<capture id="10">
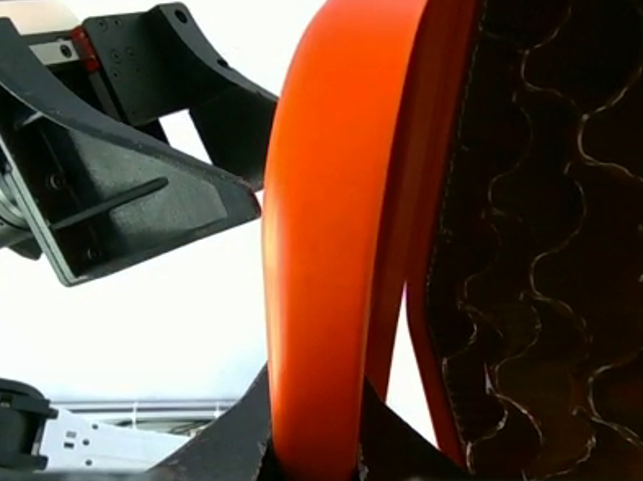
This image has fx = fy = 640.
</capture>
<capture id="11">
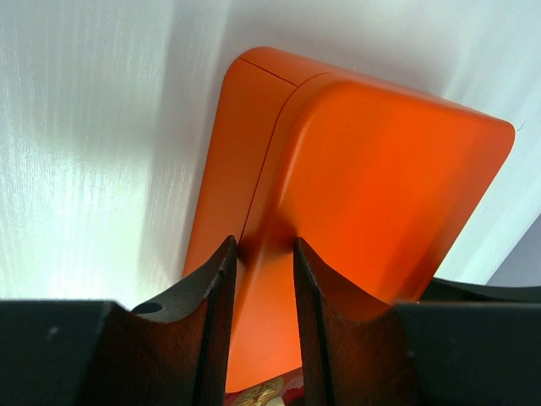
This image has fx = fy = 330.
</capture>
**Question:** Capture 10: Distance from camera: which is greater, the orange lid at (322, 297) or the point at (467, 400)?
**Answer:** The more distant is the point at (467, 400).

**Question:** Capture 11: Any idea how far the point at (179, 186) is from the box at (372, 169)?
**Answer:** approx 9.9 cm

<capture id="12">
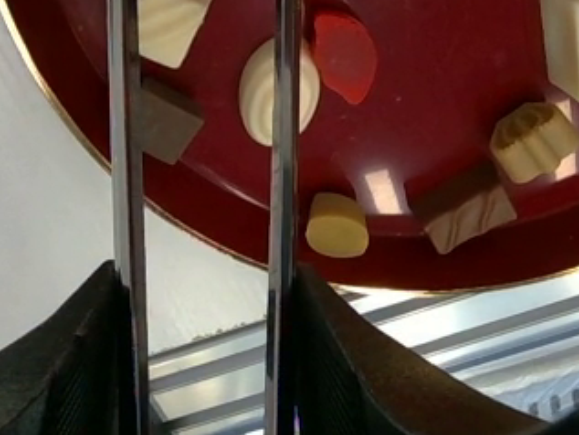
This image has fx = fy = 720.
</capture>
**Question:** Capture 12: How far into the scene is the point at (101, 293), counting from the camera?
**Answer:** Depth: 12.2 cm.

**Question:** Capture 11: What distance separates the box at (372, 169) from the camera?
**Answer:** The depth is 14.4 cm.

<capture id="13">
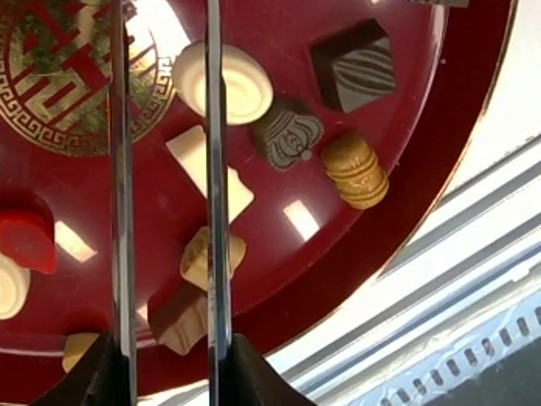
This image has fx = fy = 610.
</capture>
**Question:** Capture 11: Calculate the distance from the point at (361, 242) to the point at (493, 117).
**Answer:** It's about 10.5 cm.

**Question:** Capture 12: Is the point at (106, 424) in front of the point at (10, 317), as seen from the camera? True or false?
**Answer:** True

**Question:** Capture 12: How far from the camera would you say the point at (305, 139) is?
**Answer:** Maybe 26.1 cm.

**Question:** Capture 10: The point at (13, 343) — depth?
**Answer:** Somewhere near 81.8 cm.

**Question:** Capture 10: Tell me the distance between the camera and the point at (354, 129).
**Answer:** Approximately 7.5 cm.

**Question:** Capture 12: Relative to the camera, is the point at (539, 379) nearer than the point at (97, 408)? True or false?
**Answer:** False

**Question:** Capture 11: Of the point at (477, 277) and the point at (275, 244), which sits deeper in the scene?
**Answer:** the point at (477, 277)

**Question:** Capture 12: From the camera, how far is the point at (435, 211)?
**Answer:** I'd estimate 27.4 cm.

